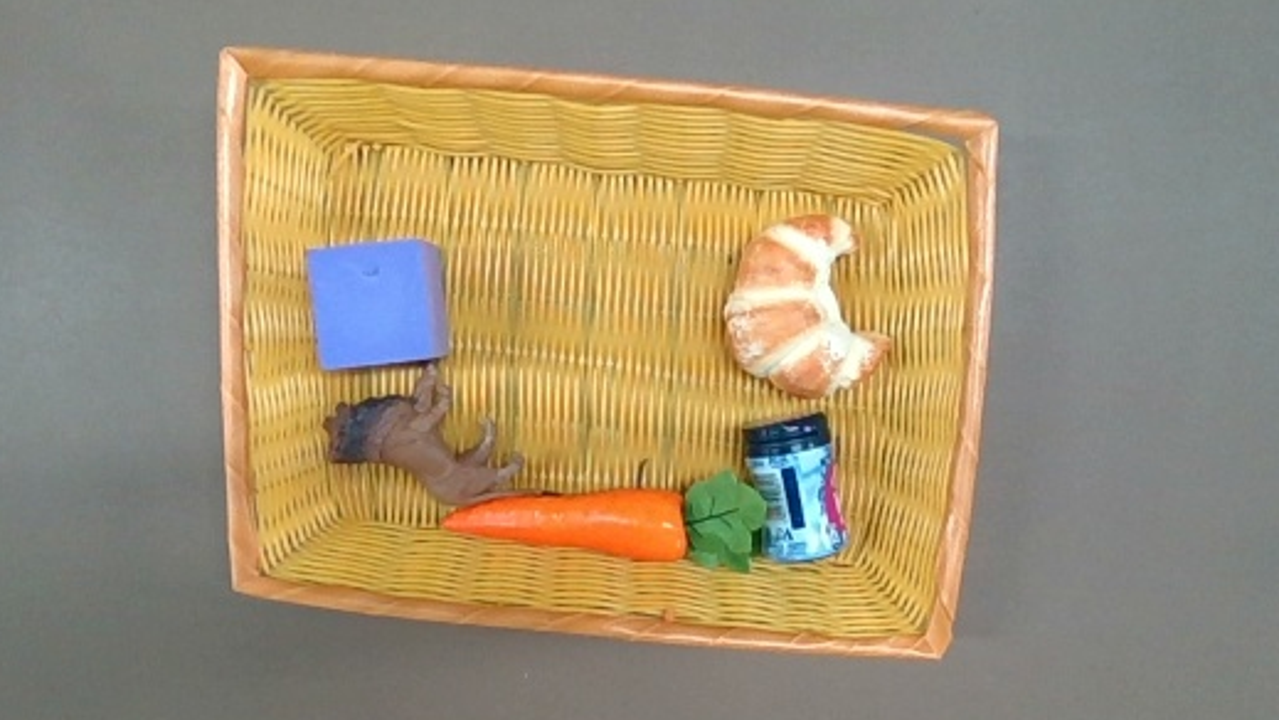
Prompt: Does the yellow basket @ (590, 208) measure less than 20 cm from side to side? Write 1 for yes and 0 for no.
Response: 0

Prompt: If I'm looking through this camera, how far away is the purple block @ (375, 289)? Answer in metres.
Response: About 0.490 m.

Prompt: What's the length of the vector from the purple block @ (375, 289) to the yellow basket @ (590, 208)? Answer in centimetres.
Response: About 13.1 cm.

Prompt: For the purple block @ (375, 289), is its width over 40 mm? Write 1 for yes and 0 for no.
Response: 1

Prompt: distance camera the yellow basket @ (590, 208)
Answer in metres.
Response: About 0.541 m.

